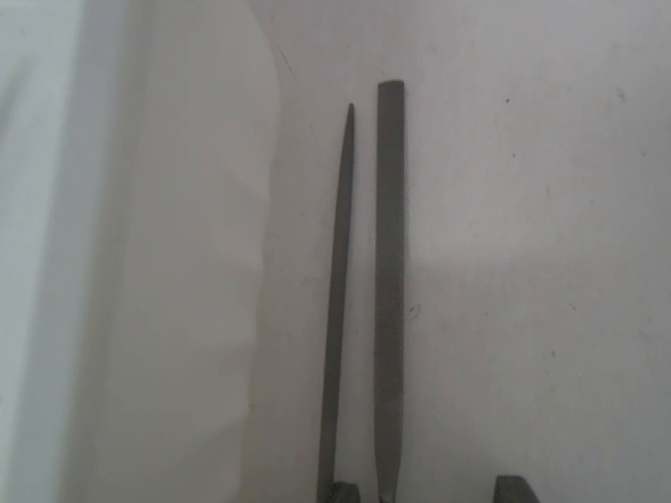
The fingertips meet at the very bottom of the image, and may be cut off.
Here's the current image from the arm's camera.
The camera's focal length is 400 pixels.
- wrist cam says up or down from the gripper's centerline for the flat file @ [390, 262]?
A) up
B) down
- A
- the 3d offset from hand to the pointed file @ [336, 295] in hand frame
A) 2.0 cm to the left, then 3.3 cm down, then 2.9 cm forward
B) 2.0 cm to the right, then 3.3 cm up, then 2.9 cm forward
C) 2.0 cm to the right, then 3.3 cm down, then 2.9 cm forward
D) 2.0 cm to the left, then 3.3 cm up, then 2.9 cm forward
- D
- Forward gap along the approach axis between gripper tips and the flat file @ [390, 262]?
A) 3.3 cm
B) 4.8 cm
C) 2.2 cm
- A
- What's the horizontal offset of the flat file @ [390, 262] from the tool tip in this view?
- 0.6 cm to the left
